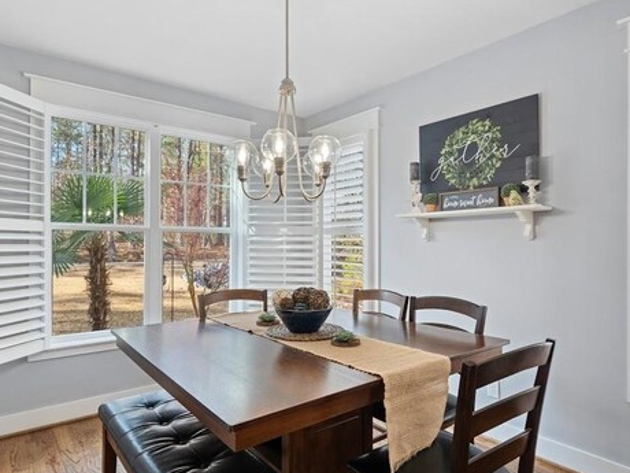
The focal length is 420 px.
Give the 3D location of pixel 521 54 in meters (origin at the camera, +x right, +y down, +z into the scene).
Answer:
(1.29, -1.13, 2.59)

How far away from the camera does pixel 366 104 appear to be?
370cm

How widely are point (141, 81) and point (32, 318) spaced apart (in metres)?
1.96

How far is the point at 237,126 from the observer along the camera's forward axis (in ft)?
13.0

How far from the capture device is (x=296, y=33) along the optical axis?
270 centimetres

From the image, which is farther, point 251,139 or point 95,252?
point 251,139

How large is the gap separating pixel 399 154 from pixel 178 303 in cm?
227

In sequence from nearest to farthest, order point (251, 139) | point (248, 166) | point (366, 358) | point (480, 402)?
point (366, 358) → point (248, 166) → point (480, 402) → point (251, 139)

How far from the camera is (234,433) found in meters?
1.04

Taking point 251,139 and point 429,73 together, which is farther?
point 251,139

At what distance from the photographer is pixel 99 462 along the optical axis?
8.18 ft

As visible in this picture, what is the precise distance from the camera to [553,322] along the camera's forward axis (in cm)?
239

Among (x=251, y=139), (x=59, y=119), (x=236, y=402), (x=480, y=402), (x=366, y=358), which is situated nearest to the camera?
(x=236, y=402)

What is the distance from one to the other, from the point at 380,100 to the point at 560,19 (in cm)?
145

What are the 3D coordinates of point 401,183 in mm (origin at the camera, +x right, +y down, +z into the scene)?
(703, -423, 3350)

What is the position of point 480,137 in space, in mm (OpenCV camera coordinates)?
(1094, -647, 2748)

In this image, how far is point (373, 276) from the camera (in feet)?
11.7

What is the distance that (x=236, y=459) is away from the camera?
143cm

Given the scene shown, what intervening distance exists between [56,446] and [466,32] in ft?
12.0

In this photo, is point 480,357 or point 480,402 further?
point 480,402

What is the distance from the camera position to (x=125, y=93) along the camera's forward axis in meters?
3.40

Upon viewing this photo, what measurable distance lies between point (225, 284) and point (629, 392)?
3.17 m

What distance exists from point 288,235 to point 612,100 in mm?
2720
